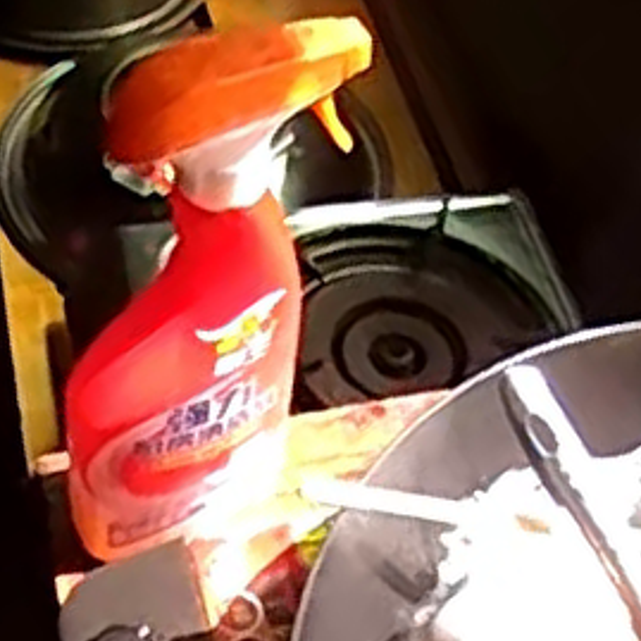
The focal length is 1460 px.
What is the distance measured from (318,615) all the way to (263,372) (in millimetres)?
130

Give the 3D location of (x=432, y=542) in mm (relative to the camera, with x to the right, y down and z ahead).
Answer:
(40, 80, 536)

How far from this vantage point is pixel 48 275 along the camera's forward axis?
3.944ft

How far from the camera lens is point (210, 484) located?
0.620 metres

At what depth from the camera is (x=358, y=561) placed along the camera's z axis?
50.5 centimetres

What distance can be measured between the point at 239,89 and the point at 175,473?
0.190 meters

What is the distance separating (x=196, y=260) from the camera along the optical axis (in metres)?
0.540

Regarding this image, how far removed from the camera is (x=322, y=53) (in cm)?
49.0

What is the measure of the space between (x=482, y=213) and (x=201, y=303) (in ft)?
1.993

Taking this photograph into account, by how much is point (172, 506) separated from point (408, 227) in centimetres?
52.6

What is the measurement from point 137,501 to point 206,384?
7.8cm

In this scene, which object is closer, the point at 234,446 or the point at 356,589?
the point at 356,589

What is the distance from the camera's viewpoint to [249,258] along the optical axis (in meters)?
0.543

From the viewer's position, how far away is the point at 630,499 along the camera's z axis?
0.566m

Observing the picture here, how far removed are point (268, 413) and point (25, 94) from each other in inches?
30.27

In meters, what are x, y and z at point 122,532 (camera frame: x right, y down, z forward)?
(-0.086, 0.092, 0.630)

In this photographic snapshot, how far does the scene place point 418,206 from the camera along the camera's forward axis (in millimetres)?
1123

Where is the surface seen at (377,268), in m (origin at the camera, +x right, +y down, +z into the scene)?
(0.042, -0.039, 1.088)

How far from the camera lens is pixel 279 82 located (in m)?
0.484
